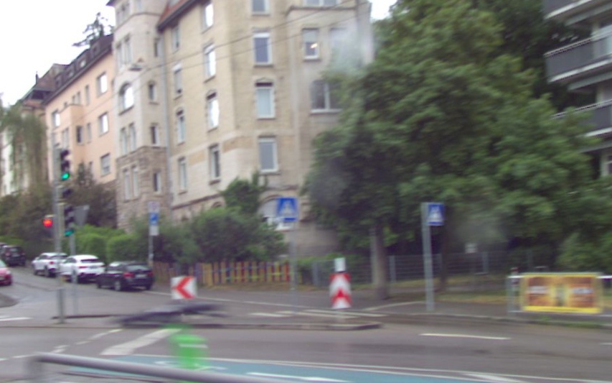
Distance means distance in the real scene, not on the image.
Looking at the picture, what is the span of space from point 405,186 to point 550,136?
445cm

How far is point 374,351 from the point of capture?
41.1 ft

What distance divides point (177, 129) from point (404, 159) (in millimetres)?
26469

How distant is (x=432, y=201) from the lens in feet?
76.1

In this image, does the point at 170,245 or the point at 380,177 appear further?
the point at 170,245

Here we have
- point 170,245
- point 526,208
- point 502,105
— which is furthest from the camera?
point 170,245

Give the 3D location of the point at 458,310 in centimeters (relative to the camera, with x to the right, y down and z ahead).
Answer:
(425, 330, 2127)

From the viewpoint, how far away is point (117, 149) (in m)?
52.7

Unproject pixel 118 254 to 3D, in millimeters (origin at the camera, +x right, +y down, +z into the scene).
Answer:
(-11447, 3660, 42460)

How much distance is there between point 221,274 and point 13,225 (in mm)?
27596

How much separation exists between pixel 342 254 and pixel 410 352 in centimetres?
3226

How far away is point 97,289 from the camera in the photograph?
36308 mm

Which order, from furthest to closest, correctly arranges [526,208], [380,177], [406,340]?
[380,177] → [526,208] → [406,340]

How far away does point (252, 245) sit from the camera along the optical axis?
3613 centimetres

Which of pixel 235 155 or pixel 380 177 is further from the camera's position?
pixel 235 155

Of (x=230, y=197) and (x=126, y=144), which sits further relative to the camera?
(x=126, y=144)

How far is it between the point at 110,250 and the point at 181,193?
772 cm

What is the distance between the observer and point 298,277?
38125 mm

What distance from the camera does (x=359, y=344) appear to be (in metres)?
13.4

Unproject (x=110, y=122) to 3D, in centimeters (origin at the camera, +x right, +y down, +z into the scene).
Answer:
(-1627, -567, 5868)

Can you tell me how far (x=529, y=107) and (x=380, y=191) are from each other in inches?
265

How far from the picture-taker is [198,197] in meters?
47.0

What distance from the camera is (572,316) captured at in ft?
56.7
